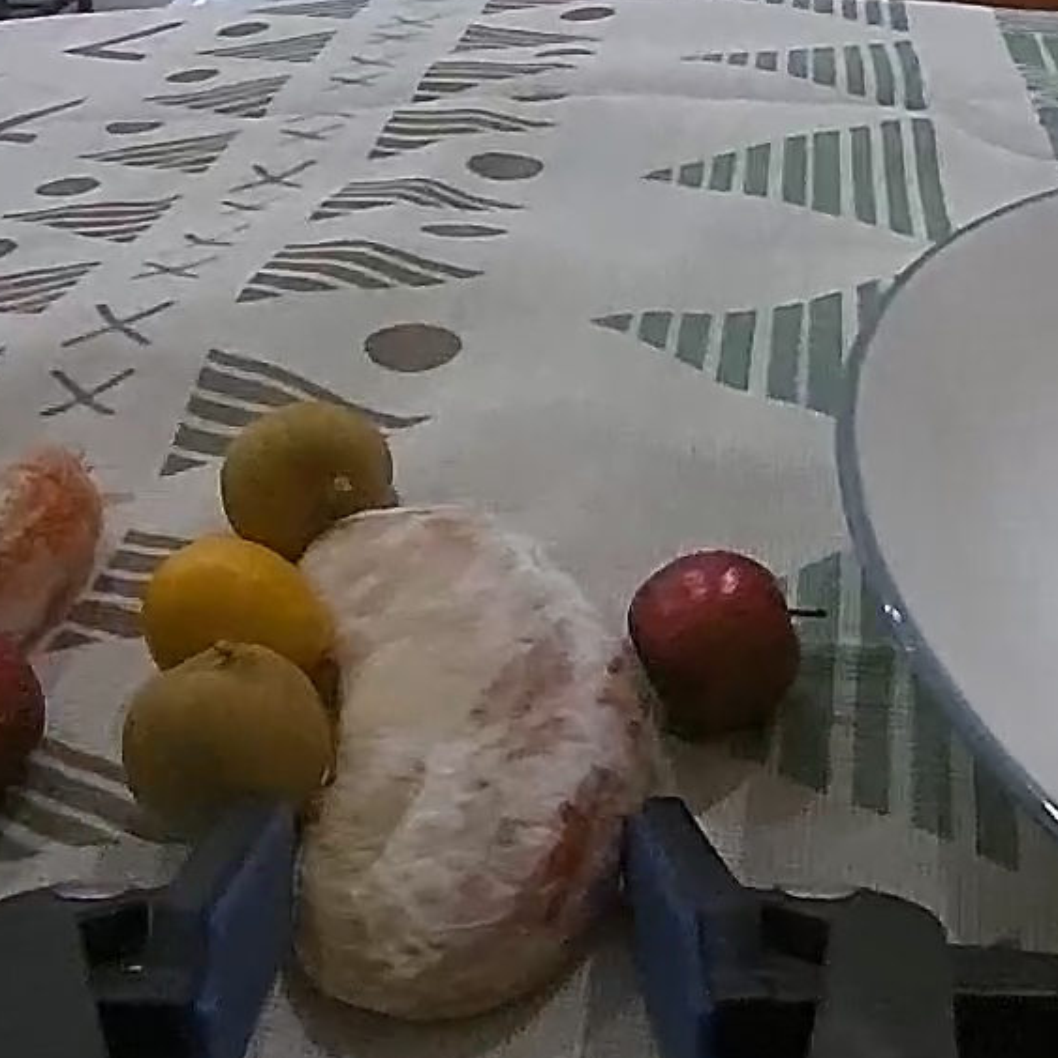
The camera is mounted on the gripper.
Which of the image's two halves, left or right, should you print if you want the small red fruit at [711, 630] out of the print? Left
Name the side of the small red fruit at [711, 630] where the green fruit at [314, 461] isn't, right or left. Right
